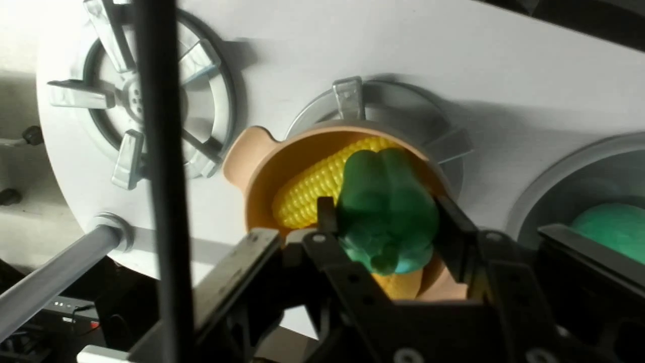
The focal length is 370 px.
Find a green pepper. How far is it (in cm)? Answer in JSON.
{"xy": [386, 207], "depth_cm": 15.0}
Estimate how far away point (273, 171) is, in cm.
21.8
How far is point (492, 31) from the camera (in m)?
0.223
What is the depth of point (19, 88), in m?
1.347
